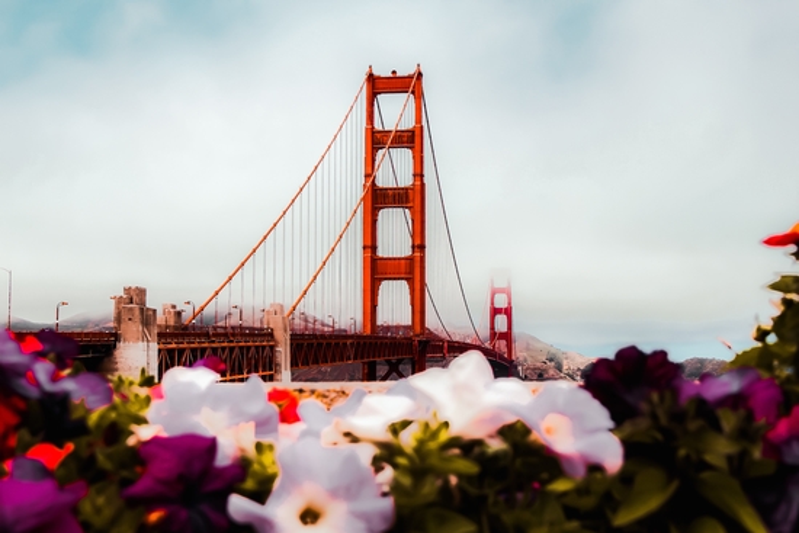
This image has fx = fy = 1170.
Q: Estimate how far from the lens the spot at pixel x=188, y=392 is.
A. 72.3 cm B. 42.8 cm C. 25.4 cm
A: A
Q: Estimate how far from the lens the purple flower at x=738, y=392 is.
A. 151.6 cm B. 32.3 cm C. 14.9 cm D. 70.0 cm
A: D
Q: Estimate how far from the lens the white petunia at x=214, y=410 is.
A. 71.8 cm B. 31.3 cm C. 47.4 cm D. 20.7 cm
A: A
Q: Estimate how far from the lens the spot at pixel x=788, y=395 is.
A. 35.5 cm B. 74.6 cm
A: B
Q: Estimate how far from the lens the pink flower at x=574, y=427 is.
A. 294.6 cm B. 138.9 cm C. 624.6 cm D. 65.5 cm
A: D
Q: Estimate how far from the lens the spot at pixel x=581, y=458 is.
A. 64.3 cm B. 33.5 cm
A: A
